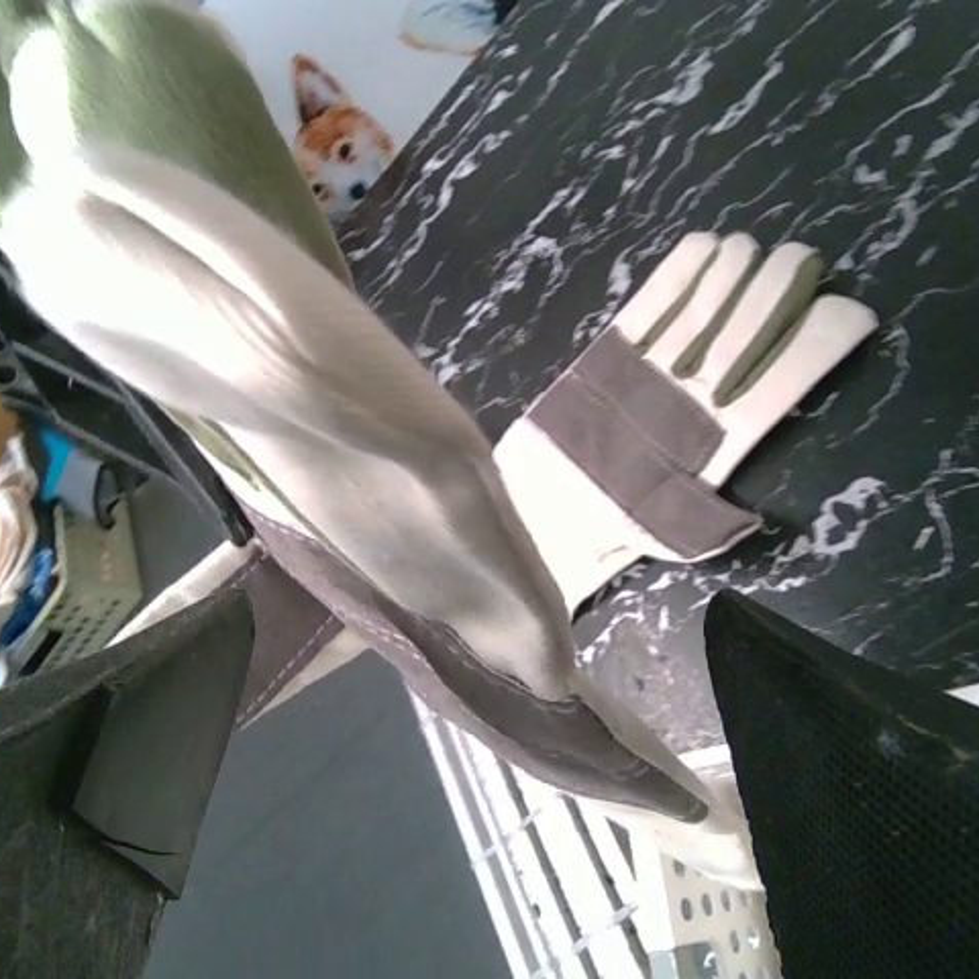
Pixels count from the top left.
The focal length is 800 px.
how far forward along the approach axis is the glove at (616, 464) relative to the finger tips
Reply in plain English.
=> Along the tool axis, the glove at (616, 464) sits beyond the tool tip by 230 mm.
how far is the glove at (616, 464) off the gripper centerline, left or right? Reply in plain English.
=> Relative to the jaws, the side-to-side position of the glove at (616, 464) is 73 mm to the right.
